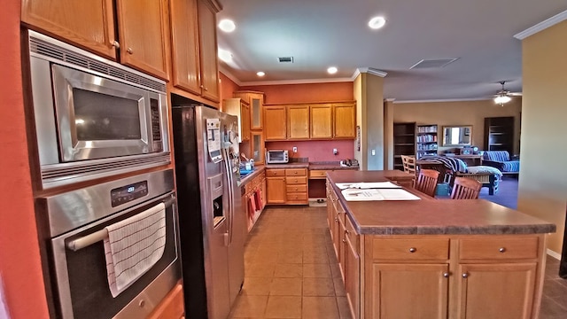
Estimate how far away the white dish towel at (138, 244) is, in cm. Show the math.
Opposite edges: (163, 203), (113, 297)
Actual span ~ 44.7 cm
Span in pixels = sqrt((163 - 113)**2 + (297 - 203)**2) = 106 px
Focal length ~ 270 px
Depth = focal length * actual span / span in pixels = 270 * 44.7 / 106 = 113.9 cm
